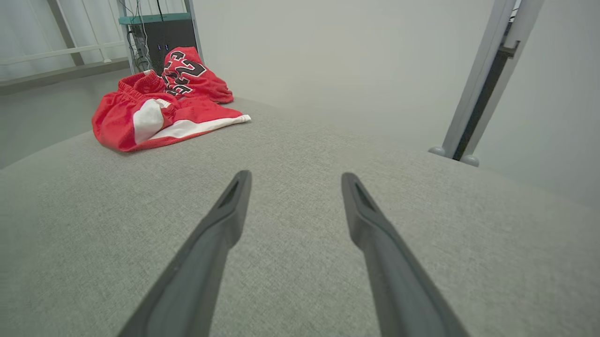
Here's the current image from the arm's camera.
Give me the depth of the shorts at x=154, y=107. Tell me briefly.
Answer: Depth: 0.316 m.
Does point x=169, y=147 appear closer to the camera than point x=186, y=34 in this picture? Reply YES or NO.
Answer: YES.
From where this photo was taken, how far away is point x=317, y=188? Tell me briefly.
Answer: 0.252 m.
